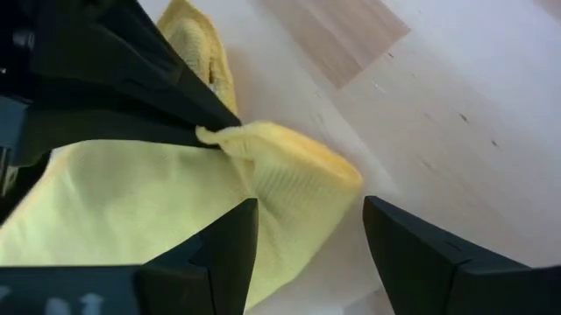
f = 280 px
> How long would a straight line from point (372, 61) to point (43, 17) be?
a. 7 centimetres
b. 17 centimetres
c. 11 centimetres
c
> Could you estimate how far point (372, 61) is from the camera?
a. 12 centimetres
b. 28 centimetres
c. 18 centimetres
a
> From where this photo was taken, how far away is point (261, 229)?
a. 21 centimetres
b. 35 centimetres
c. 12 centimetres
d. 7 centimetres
c
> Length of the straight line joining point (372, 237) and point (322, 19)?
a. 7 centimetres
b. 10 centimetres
b
